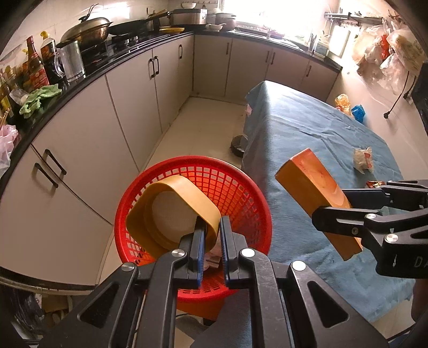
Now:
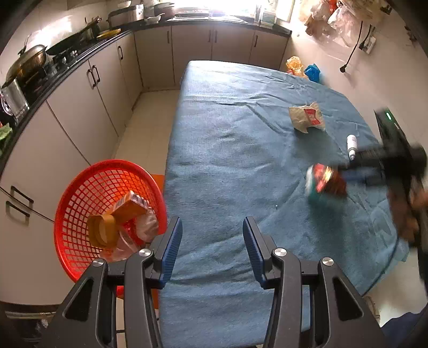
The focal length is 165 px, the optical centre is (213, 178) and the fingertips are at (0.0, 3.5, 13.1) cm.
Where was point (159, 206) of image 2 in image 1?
[265, 215]
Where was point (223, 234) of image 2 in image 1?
[311, 247]
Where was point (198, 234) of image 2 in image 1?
[294, 245]
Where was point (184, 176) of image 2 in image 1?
[284, 191]
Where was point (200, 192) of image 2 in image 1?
[296, 208]
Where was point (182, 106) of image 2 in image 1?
[271, 125]
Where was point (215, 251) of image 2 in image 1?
[306, 261]
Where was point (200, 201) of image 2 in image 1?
[296, 216]
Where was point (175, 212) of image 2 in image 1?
[277, 223]
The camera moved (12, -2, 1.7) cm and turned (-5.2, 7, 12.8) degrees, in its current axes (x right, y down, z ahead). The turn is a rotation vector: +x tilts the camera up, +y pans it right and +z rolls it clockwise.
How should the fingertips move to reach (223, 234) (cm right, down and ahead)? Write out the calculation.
In image 1: (311, 247)
Lens distortion: too large to triangulate
Depth ≈ 19.7 cm
Right of the camera ≈ 1.3 cm
Down from the camera ≈ 7.0 cm
Offset = (right, down, depth) - fingertips = (1.3, 7.0, 19.7) - (0.0, 3.5, 13.1) = (1.3, 3.5, 6.6) cm
Between the fingers? no
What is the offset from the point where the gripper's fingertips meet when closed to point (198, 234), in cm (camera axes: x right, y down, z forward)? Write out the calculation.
In image 1: (294, 245)
Lens distortion: too large to triangulate
Depth ≈ 19.4 cm
Right of the camera ≈ -1.8 cm
Down from the camera ≈ 6.9 cm
Offset = (right, down, depth) - fingertips = (-1.8, 6.9, 19.4) - (0.0, 3.5, 13.1) = (-1.8, 3.4, 6.3) cm
Between the fingers? no
